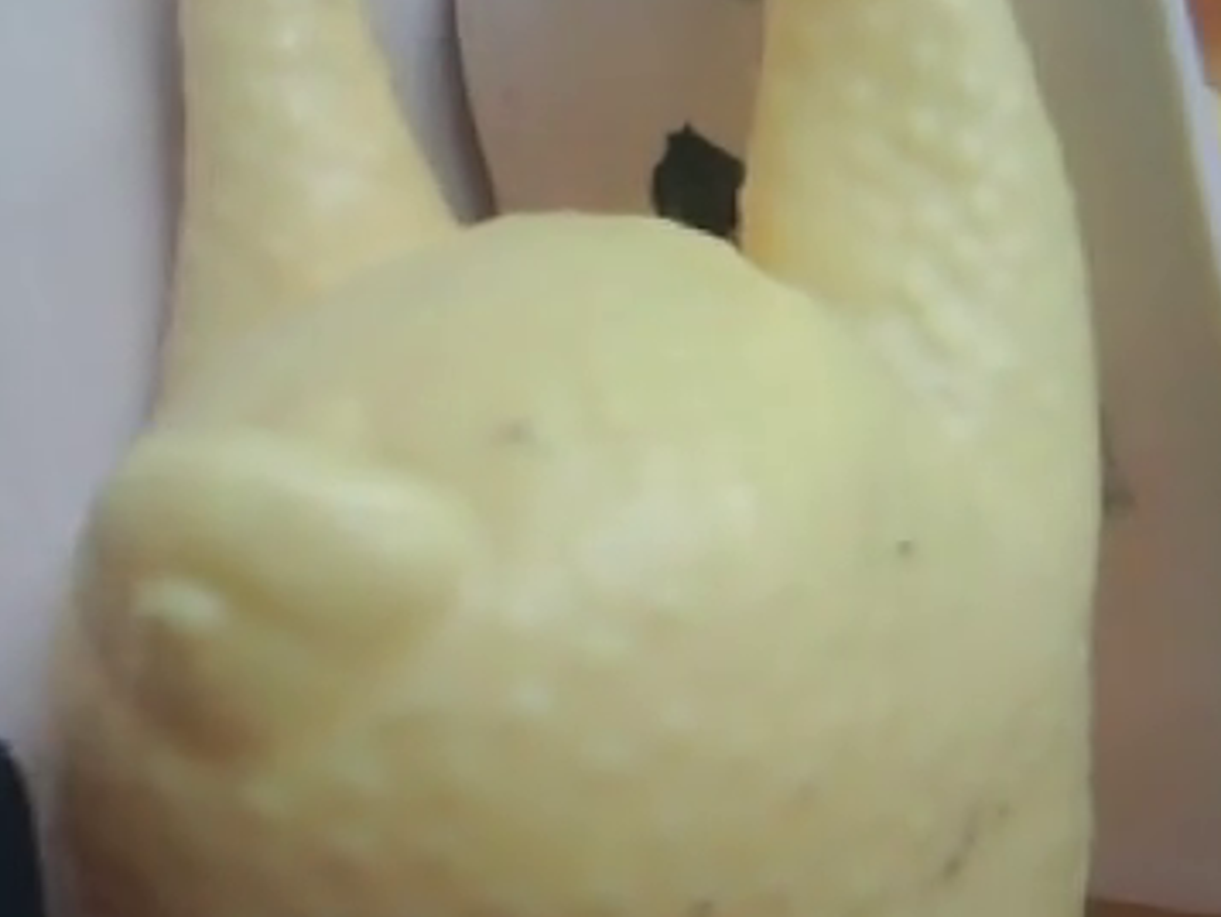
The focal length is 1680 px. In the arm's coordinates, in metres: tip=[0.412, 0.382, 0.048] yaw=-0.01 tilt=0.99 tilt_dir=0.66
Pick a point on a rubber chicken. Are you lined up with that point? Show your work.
Rubber chicken: pixel (576, 648)
Going straight down, the gripper lands at: (712, 852)
Offset right in the image: about -0.019 m
Offset up in the image: about 0.013 m
Image right, in the arm's axes = (cos(yaw), sin(yaw)) = (cos(-0.01), sin(-0.01)) = (1.000, -0.010)
Image up, in the arm's axes = (-sin(yaw), cos(yaw)) = (0.010, 1.000)
Move = offset right * image right + offset up * image up = -0.019 * (1.000, -0.010) + 0.013 * (0.010, 1.000) = (-0.019, 0.013) m
New position = tip + move = (0.412, 0.382) + (-0.019, 0.013) = (0.393, 0.395) m
Distance to move = sqrt((-0.019)^2 + 0.013^2) = 0.023 m
Lined up (within 0.02 m)? 0.023 >= 0.02, so no
